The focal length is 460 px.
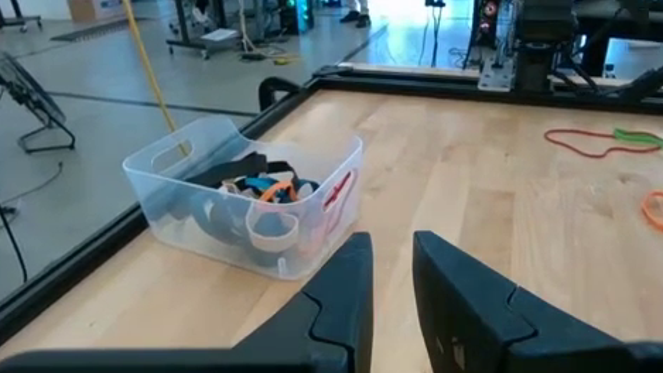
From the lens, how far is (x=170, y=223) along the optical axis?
1.361 feet

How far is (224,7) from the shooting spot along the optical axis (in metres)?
4.701

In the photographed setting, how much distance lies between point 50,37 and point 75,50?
0.637 metres

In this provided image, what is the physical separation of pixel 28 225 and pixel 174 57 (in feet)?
9.468

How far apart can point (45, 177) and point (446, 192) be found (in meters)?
2.497

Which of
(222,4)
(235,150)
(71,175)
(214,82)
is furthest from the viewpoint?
(222,4)

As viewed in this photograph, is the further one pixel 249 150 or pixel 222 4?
pixel 222 4

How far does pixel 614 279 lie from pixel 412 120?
1.227 ft

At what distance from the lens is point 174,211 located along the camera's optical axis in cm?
40.2

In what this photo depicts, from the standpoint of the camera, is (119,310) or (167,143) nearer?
(119,310)

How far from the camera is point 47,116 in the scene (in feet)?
8.874

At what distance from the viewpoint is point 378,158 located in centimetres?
57.3

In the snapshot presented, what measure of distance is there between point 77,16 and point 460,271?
21.561 feet

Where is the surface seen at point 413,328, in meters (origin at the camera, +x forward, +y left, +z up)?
(0.335, -0.060, -0.103)

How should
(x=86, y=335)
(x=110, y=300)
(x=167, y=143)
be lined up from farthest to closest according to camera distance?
(x=167, y=143) > (x=110, y=300) > (x=86, y=335)

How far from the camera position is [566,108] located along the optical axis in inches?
26.80

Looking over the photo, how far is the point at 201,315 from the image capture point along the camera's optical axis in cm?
35.8

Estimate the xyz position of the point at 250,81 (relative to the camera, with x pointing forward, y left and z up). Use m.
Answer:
(3.691, 0.649, 0.855)

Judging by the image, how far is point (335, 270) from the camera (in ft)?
0.273

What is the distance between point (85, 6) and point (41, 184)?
13.457ft

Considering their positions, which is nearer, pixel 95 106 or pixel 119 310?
pixel 119 310

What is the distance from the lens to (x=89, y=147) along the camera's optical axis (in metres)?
2.708

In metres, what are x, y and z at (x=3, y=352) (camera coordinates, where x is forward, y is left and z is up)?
(0.340, 0.235, -0.119)
